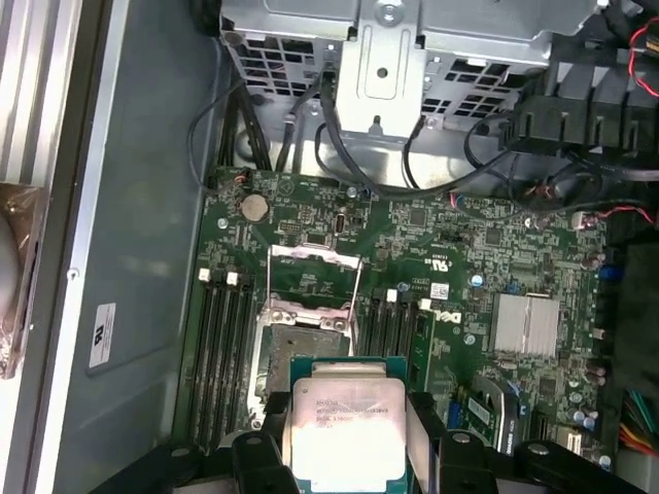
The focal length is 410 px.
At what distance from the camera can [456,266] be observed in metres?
0.306

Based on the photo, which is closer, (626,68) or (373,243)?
(626,68)

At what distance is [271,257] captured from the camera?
306 millimetres

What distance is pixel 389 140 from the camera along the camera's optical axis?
24.0 centimetres

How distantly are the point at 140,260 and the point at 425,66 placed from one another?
195 mm

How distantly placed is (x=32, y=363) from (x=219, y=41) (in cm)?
25.0

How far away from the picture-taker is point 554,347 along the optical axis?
291 millimetres

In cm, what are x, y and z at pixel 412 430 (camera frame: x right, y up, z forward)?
(2.9, -6.0, 13.7)

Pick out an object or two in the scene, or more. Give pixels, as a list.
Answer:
- cpu cover (290, 251)

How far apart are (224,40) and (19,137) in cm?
21.6

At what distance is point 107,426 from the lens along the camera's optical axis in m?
0.215

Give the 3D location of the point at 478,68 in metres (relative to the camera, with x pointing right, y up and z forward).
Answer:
(0.092, 0.111, 0.246)

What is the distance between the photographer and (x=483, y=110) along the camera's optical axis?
0.994 ft

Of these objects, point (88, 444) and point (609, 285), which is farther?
point (609, 285)

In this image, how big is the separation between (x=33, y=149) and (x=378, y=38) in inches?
11.67

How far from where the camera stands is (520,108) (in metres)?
0.243

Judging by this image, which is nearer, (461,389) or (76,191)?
(76,191)

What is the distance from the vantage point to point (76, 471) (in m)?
0.194
